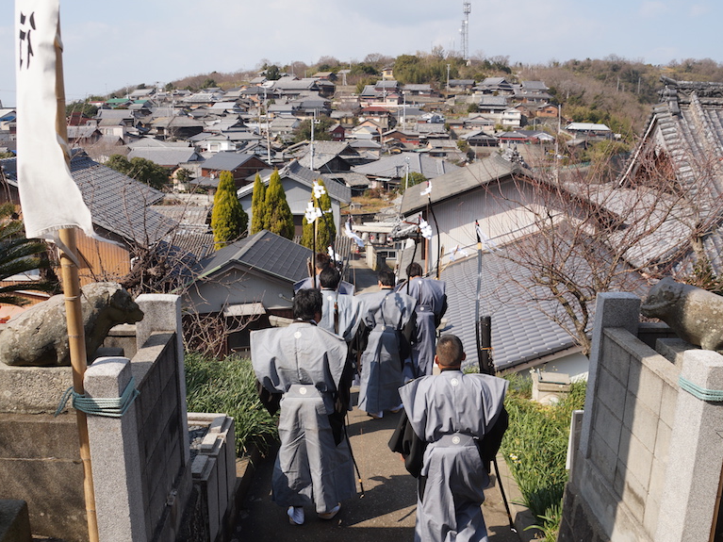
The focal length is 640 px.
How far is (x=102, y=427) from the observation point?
3.24 meters

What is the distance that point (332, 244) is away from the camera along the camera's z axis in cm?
3095

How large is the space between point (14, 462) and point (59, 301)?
1031 mm

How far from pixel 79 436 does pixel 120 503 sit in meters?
0.42

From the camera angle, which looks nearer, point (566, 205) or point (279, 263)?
point (566, 205)

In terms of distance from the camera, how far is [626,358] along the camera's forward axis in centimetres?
446

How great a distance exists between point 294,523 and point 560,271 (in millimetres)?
4681

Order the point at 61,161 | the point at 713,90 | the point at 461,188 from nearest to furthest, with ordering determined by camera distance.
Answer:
1. the point at 61,161
2. the point at 713,90
3. the point at 461,188

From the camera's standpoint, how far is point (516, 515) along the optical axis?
6.16 metres

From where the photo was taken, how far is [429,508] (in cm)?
508

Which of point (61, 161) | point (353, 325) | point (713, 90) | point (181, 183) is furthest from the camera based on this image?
point (181, 183)

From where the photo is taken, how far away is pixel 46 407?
3879mm

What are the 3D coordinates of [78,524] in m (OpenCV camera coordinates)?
(-1.79, 1.61, 3.99)

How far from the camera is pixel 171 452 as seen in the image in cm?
441

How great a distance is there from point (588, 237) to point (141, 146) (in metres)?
57.5

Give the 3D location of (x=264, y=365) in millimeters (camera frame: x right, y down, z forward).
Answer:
(-845, 820, 5551)

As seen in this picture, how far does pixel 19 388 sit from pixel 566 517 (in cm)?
424

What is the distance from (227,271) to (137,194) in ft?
20.4

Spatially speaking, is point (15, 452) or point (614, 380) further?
point (614, 380)

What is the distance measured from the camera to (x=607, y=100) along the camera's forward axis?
79150mm

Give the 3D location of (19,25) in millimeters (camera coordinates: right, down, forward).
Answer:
(-1519, -1087, 2839)

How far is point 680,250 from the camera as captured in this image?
31.2 ft

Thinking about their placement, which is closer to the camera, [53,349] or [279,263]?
[53,349]
